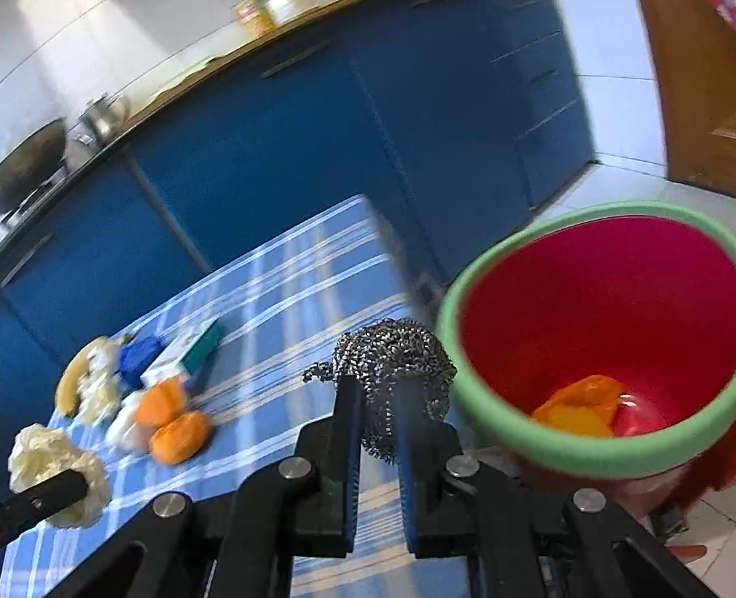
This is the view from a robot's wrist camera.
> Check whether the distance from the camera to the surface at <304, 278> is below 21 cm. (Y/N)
N
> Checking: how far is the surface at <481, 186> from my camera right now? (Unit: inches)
40.7 in
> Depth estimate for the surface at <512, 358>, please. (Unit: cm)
38.8 cm
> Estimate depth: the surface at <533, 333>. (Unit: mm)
391 mm
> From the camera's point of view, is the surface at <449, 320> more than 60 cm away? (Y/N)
N
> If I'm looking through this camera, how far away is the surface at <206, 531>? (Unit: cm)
6.4 cm
